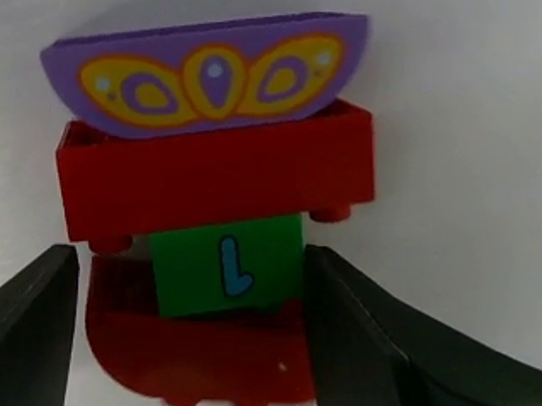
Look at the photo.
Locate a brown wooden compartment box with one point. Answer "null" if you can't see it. null
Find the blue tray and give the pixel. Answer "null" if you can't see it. null
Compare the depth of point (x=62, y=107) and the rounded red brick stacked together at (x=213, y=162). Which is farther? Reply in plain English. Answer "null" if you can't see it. As for point (x=62, y=107) and the rounded red brick stacked together at (x=213, y=162), the farther away is point (x=62, y=107).
